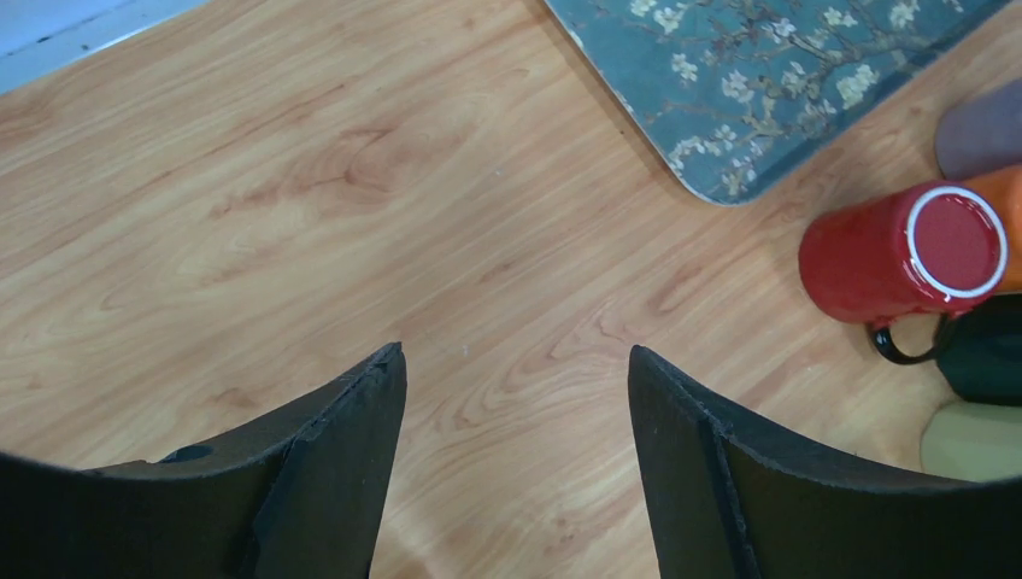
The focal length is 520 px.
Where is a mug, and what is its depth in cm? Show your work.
Location: (903, 253)
Endpoints: (850, 206), (964, 311)
Size in the image = √((964 - 850)² + (311 - 206)²) = 155 px
Actual size ≈ 9.4 cm
Depth = focal length · actual size / size in the image = 520 · 9.4 / 155 = 31.5 cm
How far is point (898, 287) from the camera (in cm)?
31.9
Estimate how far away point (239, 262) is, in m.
0.33
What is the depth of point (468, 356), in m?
0.35
